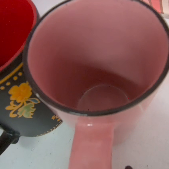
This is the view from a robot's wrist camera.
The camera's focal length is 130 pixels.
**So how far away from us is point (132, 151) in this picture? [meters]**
0.150 meters

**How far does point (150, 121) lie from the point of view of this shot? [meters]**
0.162 meters

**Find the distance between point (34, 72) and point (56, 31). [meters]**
0.036 meters

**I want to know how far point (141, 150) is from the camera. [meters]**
0.149 meters

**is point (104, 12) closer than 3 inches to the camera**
No

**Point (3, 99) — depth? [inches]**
4.3 inches

